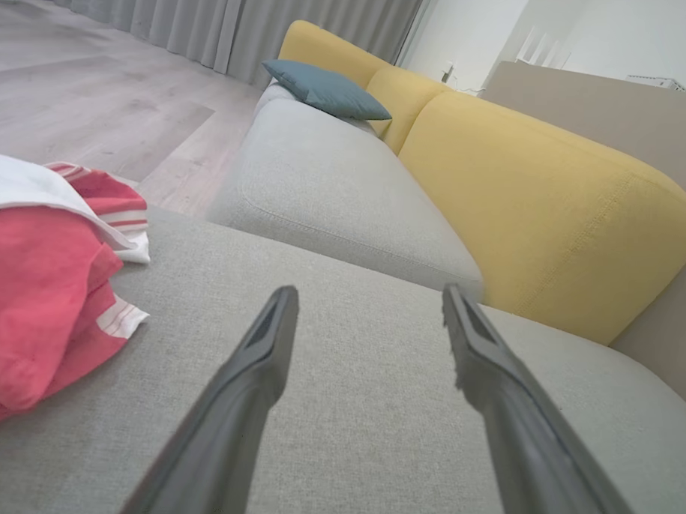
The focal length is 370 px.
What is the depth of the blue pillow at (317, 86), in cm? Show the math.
True span ≈ 65.9 cm
Opposite edges: (262, 63), (391, 117)
Span in the image = √((391 - 262)² + (117 - 63)²) = 140 px
Distance from the camera = focal length · true span / span in the image = 370 · 65.9 / 140 = 174.2 cm
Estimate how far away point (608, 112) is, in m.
1.08
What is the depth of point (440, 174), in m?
1.23
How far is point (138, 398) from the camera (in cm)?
21.7
